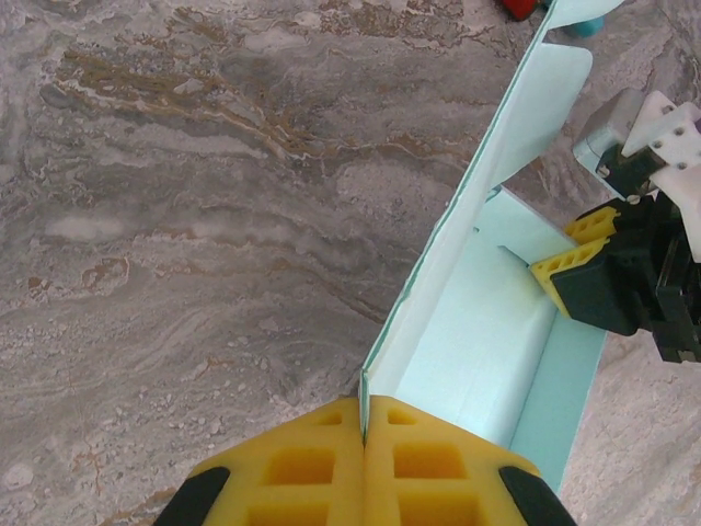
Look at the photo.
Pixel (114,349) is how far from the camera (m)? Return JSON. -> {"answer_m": 0.207}
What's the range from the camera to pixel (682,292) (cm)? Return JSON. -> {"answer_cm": 19.2}
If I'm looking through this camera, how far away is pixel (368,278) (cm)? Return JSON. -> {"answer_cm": 25.9}
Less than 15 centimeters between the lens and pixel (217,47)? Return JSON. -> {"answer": false}
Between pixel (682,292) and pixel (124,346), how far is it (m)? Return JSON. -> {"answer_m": 0.263}
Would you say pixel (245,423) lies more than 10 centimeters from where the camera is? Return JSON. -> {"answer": true}
